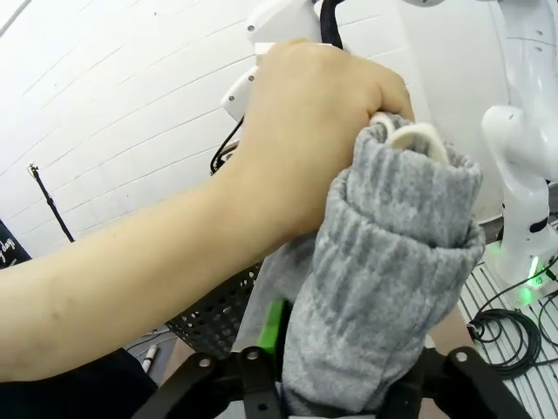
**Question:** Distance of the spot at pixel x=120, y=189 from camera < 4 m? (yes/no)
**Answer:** Yes.

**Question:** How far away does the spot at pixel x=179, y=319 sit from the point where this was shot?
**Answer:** 0.46 m.

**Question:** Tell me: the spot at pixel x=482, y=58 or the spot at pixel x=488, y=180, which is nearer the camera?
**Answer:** The spot at pixel x=482, y=58.

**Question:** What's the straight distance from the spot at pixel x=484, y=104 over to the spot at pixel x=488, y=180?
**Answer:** 0.49 m.

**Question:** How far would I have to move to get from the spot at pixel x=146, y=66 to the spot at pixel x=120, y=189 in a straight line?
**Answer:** 0.80 m.

